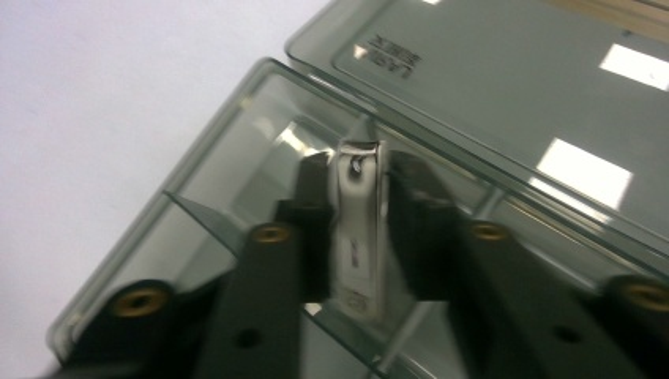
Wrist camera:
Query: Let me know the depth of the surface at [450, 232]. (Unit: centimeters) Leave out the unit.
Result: 7.7
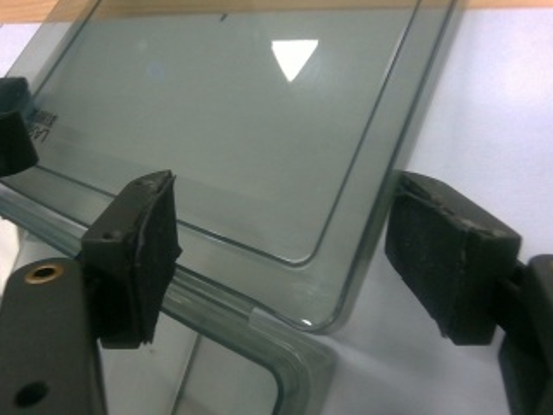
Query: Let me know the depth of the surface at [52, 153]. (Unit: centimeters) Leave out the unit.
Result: 19.0
